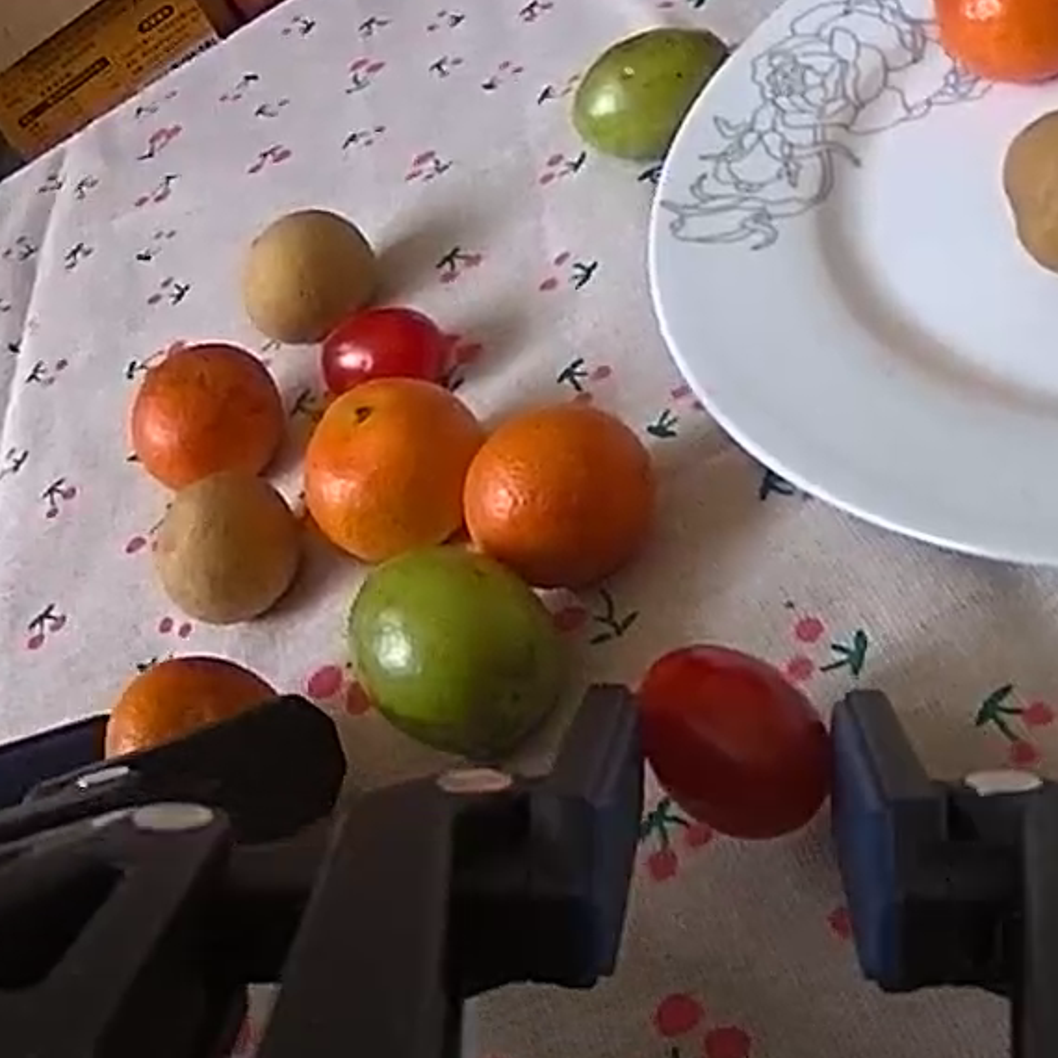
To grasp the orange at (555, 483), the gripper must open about 3 cm.
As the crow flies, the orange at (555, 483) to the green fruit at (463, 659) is 3 cm.
